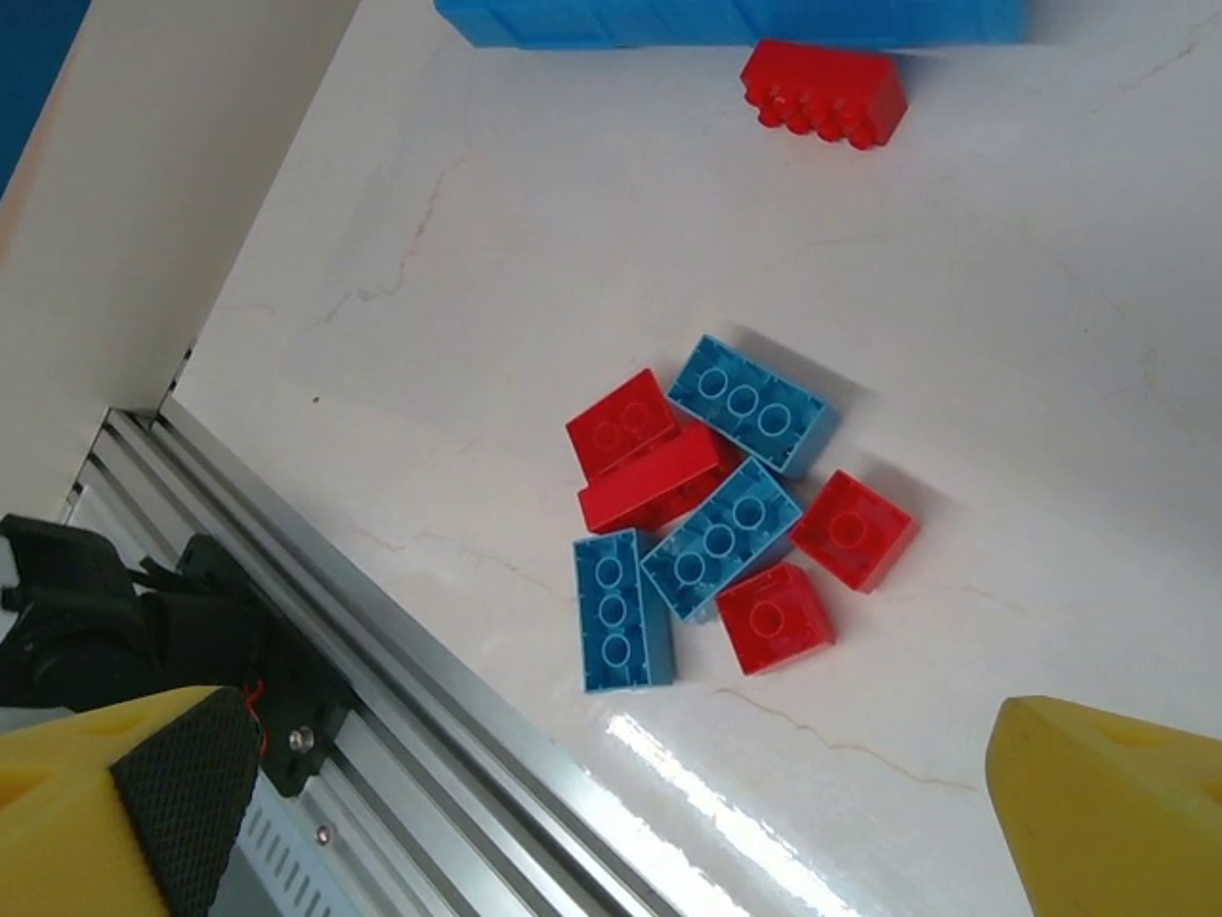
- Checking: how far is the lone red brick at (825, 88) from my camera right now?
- 11.9 inches
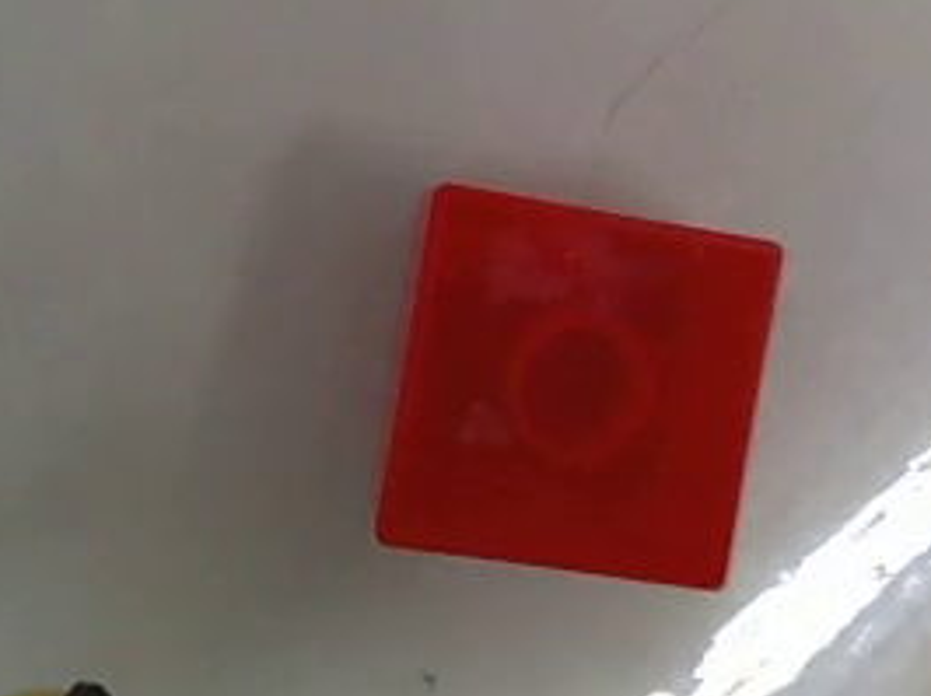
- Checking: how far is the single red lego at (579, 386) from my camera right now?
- 4.8 inches
